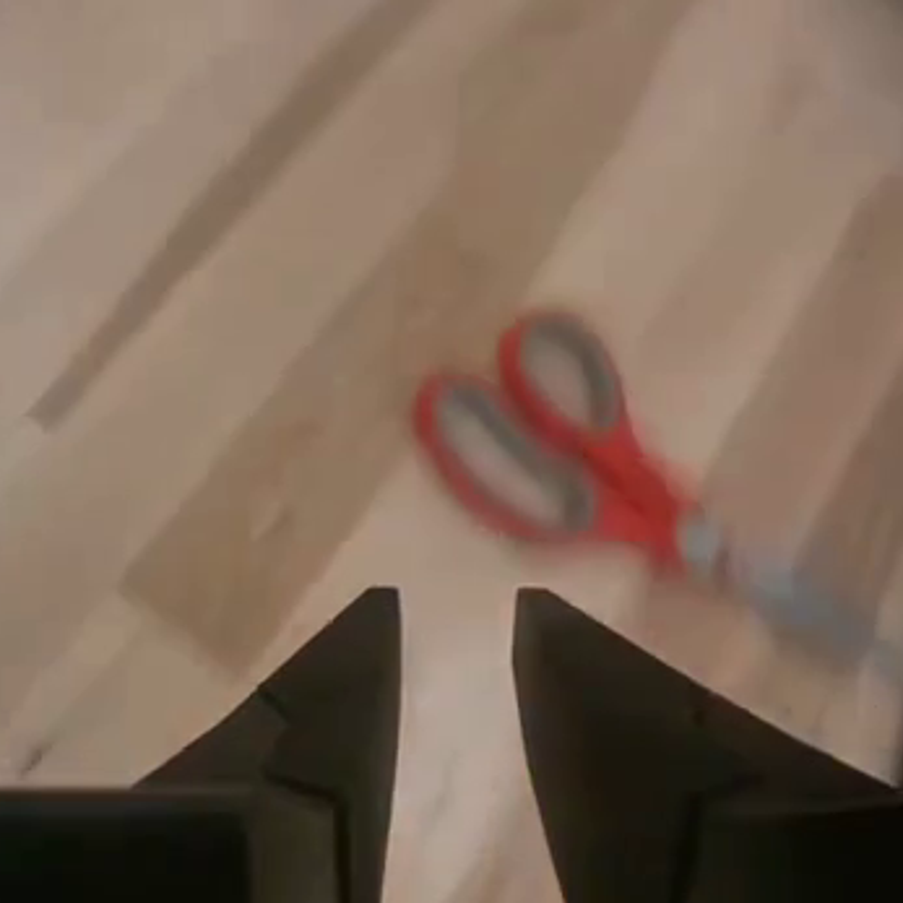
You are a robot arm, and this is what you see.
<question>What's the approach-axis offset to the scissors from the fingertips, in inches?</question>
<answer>6.7</answer>
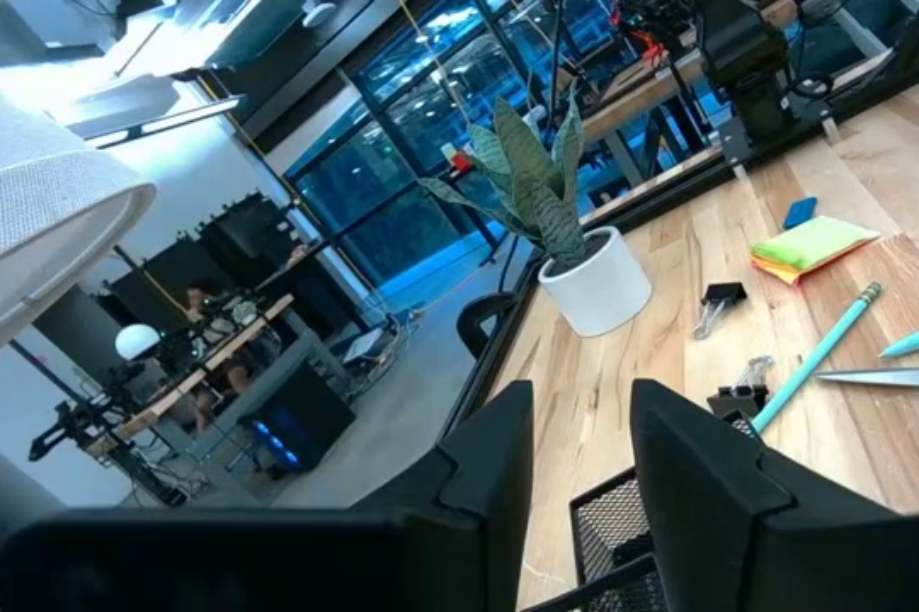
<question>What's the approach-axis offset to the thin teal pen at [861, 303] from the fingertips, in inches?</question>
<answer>9.8</answer>
